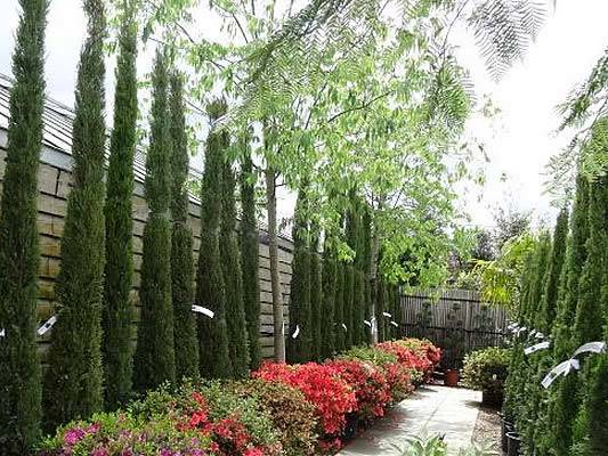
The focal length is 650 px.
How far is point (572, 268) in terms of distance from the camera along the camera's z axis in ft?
13.5

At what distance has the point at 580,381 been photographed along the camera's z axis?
10.9 feet

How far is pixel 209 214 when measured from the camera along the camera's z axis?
5.93 meters

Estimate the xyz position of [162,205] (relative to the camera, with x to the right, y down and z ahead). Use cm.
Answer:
(-110, -17, 506)

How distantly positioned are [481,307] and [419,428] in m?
7.29

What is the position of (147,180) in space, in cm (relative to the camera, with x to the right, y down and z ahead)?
(-122, -37, 508)

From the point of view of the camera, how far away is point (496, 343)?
1498cm

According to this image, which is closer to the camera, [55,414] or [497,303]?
[55,414]

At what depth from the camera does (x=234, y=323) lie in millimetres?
6105

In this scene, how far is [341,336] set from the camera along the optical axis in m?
10.00

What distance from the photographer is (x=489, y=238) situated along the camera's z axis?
2310 centimetres

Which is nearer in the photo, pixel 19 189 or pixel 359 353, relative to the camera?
pixel 19 189

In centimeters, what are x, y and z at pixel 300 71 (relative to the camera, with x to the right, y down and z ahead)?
(0, -20, 81)

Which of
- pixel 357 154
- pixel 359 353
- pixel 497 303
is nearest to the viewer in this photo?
pixel 357 154

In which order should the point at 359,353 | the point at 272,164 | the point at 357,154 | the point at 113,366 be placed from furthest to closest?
the point at 359,353 → the point at 357,154 → the point at 272,164 → the point at 113,366

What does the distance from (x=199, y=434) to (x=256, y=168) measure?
11.7 ft

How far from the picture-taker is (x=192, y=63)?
5767mm

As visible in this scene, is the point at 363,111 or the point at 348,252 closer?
the point at 363,111

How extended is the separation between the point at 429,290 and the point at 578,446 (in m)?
12.1

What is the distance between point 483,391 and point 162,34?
26.4ft

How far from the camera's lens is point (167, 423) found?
3499 millimetres

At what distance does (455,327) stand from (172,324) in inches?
452

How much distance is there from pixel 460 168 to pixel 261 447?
661 cm
